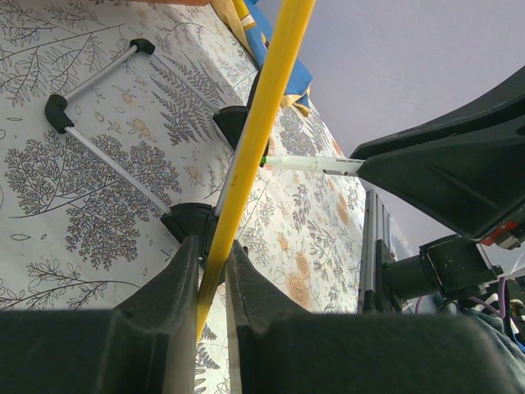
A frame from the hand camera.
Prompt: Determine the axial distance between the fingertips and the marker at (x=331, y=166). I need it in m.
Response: 0.066 m

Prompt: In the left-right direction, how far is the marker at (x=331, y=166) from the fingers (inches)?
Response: right by 2.7 in

